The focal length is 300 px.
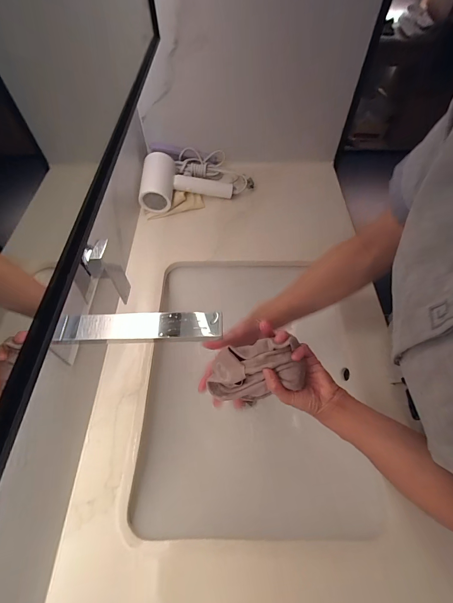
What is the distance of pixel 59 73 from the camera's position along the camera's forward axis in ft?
2.488

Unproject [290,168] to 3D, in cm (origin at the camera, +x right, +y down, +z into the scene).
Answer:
(18.2, -38.0, 85.4)

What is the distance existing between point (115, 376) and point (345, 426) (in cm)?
35.2

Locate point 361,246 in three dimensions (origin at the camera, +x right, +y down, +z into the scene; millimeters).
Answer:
(194, -79, 428)

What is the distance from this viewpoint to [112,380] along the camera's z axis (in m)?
0.485

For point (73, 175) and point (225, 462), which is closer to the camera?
point (225, 462)

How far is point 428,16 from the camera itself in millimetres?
1712

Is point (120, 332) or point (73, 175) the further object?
point (73, 175)

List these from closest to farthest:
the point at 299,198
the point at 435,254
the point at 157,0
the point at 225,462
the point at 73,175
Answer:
the point at 435,254 → the point at 225,462 → the point at 157,0 → the point at 73,175 → the point at 299,198

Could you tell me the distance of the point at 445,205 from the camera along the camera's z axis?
9.93 inches

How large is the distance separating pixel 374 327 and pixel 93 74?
92.4cm

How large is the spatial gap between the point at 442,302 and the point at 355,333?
0.344 meters

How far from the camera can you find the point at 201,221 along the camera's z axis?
0.727 meters

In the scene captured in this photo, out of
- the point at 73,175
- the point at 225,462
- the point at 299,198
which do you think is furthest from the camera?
the point at 299,198

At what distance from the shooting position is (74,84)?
83.1cm

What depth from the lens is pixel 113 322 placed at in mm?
375

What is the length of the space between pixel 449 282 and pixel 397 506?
377mm

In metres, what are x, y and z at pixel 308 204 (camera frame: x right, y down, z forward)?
(0.258, -0.307, 0.944)

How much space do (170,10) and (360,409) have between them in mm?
892

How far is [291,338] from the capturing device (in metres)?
0.399

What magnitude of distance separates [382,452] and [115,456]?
35.2 cm

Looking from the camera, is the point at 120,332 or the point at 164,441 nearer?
the point at 120,332

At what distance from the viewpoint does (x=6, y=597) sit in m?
0.366
